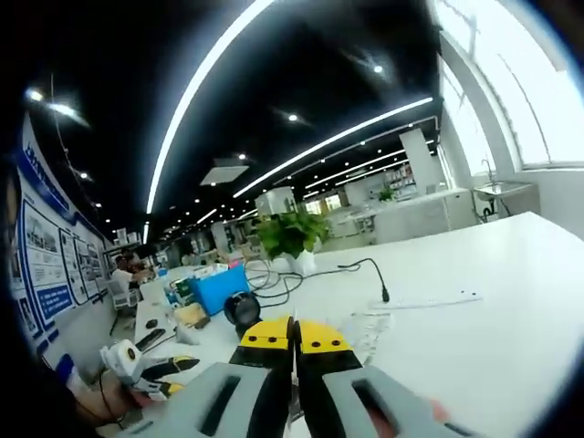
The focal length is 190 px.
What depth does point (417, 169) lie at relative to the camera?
436.9cm

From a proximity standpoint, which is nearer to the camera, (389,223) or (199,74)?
(389,223)

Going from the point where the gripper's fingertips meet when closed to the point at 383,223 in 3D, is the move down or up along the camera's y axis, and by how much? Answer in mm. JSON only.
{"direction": "up", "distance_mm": 72}

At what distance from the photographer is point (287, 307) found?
1.949 ft

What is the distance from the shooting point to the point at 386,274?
1.967 ft

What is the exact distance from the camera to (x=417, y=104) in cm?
273.1

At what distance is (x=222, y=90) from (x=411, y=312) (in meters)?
2.81

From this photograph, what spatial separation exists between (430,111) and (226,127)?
14.565 ft

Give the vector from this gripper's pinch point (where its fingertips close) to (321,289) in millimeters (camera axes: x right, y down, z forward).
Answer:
(55, 173, 537)

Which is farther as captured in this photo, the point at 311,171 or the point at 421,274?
the point at 311,171

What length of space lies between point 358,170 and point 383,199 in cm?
197.0

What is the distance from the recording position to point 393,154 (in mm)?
4980

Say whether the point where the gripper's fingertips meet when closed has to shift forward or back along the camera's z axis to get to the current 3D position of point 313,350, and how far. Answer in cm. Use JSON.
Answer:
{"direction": "back", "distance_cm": 5.6}

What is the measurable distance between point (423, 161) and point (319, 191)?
303.3 centimetres

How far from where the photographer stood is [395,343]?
0.28m

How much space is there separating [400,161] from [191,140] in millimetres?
5285

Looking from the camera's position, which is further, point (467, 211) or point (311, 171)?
point (311, 171)

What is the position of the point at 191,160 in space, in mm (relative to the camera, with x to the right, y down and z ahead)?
(-2234, -1312, 3238)

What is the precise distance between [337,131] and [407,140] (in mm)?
2201

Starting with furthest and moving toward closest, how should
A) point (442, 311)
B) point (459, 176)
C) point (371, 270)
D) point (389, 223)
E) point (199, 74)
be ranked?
point (459, 176) > point (199, 74) > point (389, 223) > point (371, 270) > point (442, 311)

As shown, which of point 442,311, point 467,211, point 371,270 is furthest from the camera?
point 467,211

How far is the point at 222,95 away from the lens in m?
1.99

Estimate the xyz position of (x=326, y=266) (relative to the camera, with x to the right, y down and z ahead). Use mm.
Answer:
(112, 200, 927)

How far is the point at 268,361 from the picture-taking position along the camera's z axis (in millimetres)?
62

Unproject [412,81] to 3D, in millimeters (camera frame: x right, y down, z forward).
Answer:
(1899, -2501, 2243)

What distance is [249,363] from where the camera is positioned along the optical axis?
0.198 ft

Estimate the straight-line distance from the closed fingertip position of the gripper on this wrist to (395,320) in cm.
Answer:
32.2
